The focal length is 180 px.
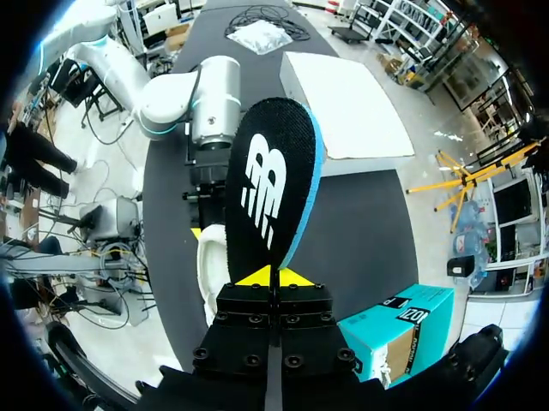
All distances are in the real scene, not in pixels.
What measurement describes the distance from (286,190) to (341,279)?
357 mm

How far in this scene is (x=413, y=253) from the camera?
15.94 inches

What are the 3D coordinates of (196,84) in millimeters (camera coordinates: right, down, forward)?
(-145, -216, 259)

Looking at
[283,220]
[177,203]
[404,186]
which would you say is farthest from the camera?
[404,186]

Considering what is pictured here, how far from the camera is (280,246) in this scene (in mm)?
108

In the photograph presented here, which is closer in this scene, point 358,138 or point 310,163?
point 310,163

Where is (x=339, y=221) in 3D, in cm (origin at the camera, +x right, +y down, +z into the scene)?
(14.6, 4.5, 40.1)

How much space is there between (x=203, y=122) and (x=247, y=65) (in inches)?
15.60

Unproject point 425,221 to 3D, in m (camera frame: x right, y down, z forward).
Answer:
(1.441, 0.188, 1.311)

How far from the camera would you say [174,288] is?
0.33 meters

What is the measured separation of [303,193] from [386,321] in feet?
1.23

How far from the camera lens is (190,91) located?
0.26 metres

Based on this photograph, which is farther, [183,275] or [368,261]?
[368,261]

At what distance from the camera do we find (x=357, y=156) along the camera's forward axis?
1.098 ft

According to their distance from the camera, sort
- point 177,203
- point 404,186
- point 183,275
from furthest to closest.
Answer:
point 404,186
point 177,203
point 183,275

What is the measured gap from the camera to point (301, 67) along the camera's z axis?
384 millimetres

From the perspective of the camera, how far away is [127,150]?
1.14 m

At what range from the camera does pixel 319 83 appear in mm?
374

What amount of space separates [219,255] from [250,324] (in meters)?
0.27

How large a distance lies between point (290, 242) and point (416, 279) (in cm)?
54.8

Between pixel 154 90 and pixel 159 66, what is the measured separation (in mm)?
1885

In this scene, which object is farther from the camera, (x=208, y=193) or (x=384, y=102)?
(x=384, y=102)

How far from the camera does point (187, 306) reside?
32.0 cm
